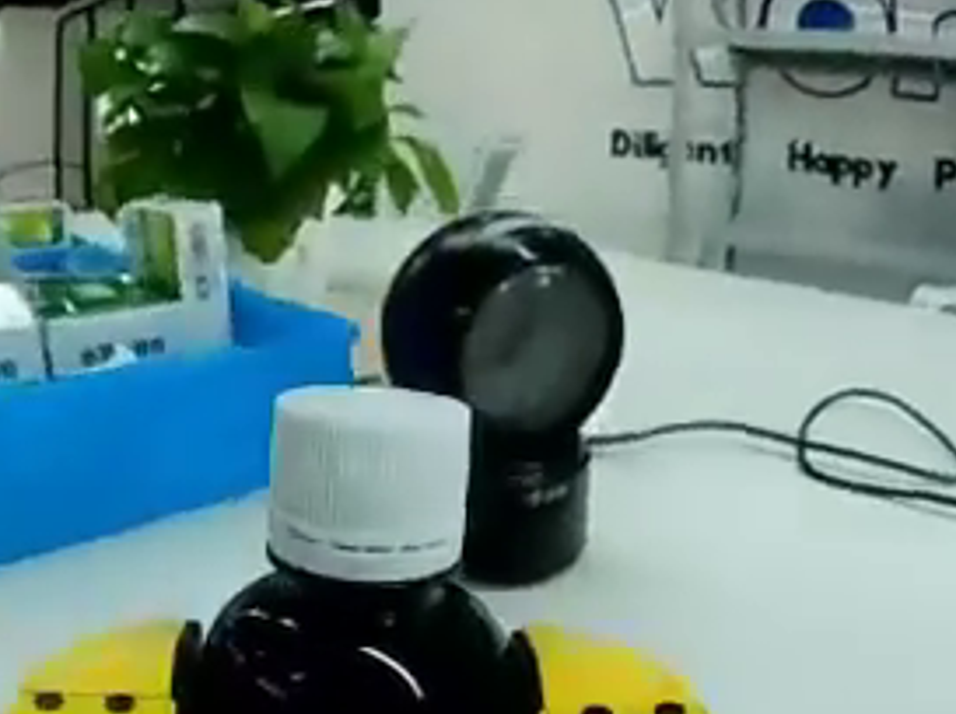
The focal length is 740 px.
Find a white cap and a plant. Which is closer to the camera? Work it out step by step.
White cap: at (365, 463), depth ≈ 9.0 cm
Plant: at (257, 113), depth ≈ 55.7 cm
Compare the depths: 9.0 < 55.7
Closer to the camera: white cap
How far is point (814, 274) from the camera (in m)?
2.210
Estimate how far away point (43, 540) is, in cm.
27.0
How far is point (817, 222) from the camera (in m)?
2.193
